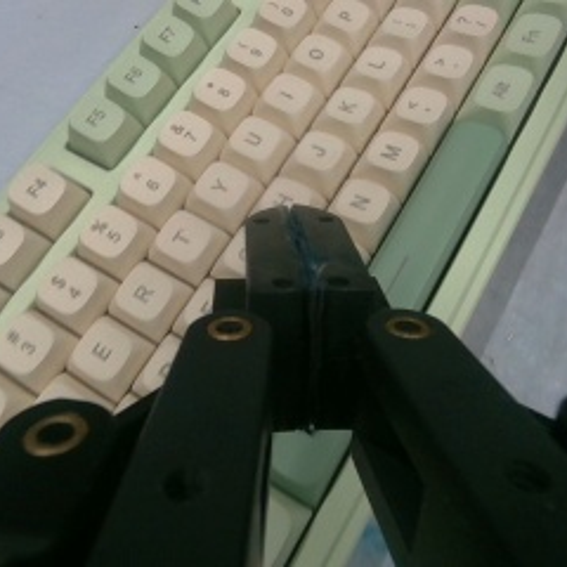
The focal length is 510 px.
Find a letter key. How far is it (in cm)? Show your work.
Pixel: (152, 282)
Edge pixels: (132, 326), (167, 272)
Size in pixels = sqrt((167 - 132)^2 + (326 - 272)^2) = 64 px
True size ≈ 1.7 cm
Depth = focal length * true size / size in pixels = 510 * 1.7 / 64 = 13.5 cm
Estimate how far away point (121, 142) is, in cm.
15.9
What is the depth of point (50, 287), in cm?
13.8
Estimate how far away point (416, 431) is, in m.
0.063
